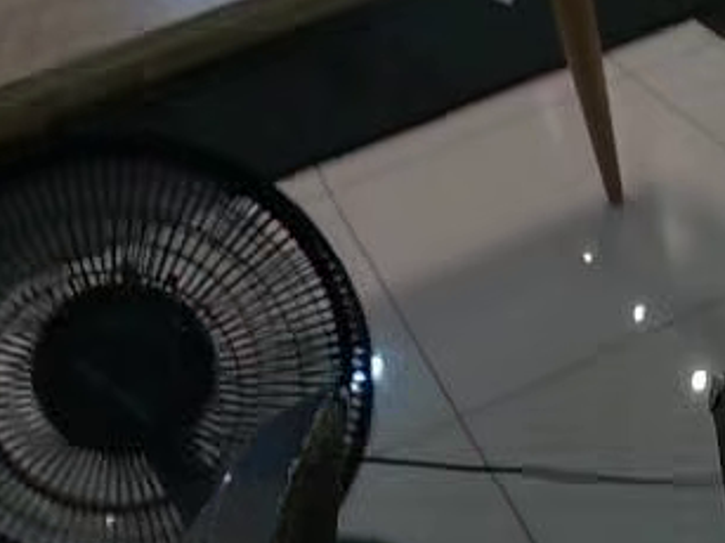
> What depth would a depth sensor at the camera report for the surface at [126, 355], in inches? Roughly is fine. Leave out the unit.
24
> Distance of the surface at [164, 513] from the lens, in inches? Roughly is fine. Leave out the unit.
25
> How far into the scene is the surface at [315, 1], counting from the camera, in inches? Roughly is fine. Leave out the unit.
15
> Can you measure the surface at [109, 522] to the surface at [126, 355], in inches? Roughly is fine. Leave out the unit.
4
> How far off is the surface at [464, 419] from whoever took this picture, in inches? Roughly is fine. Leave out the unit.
43
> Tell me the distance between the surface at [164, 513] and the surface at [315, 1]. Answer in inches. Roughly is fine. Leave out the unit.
15
